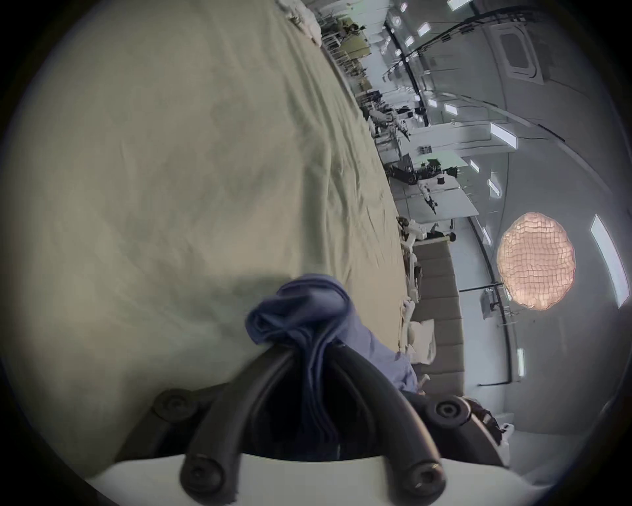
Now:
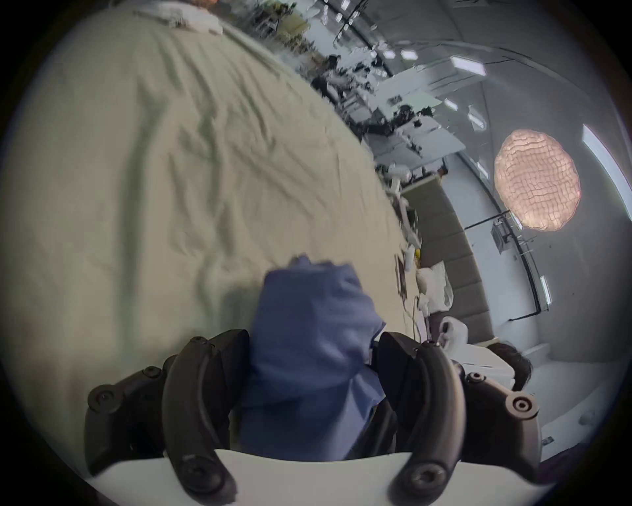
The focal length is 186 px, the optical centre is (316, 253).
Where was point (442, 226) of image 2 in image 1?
[441, 287]
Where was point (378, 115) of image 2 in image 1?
[406, 162]
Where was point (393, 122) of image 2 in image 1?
[419, 173]
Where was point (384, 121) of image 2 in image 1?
[411, 169]
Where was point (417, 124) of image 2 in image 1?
[440, 181]
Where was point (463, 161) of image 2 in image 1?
[471, 223]
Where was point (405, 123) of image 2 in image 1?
[430, 177]
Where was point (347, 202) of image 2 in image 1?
[386, 259]
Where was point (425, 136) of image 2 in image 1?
[443, 193]
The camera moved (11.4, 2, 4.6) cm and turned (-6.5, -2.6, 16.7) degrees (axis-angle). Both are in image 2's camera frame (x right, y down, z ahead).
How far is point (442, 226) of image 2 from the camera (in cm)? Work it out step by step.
In image 1: (441, 287)
Lens distortion: too large to triangulate
Depth ~ 96.9 cm
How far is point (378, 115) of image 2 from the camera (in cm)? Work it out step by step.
In image 1: (406, 162)
Lens distortion: too large to triangulate
Depth ~ 277.3 cm
